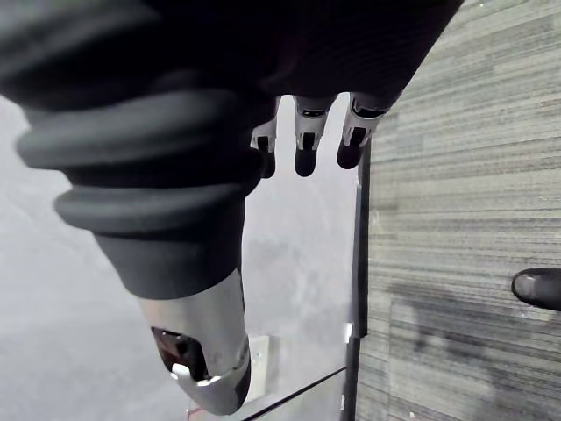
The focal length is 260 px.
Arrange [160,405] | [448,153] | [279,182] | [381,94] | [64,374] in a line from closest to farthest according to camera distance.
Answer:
[381,94]
[64,374]
[160,405]
[279,182]
[448,153]

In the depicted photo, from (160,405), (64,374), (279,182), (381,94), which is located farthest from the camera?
(279,182)

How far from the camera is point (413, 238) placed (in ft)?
1.94

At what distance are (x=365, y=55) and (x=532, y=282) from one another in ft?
1.94

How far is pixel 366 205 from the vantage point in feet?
2.19

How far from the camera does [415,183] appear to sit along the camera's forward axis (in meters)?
0.61

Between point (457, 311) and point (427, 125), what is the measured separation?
40.6 cm

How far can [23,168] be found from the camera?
196 mm

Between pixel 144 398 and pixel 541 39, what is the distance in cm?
86.4

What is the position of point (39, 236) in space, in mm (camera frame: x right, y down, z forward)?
(-180, 12, 203)

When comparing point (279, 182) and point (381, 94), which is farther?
point (279, 182)

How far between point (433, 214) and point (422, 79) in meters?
0.33

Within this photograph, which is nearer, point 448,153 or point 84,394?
point 84,394

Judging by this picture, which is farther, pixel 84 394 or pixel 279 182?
pixel 279 182

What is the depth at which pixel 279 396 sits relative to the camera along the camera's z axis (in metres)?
0.42

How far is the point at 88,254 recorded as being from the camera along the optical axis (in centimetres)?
22.9

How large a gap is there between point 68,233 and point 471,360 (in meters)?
0.65

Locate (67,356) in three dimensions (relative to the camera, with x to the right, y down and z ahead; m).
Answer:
(-0.170, 0.113, 0.217)

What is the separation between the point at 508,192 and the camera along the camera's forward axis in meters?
0.49

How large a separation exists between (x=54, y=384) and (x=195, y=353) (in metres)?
0.23

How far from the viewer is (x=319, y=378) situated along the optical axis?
1.688ft

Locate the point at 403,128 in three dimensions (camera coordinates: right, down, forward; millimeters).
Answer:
(316, -223, 647)

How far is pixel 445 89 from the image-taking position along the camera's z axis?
0.60m
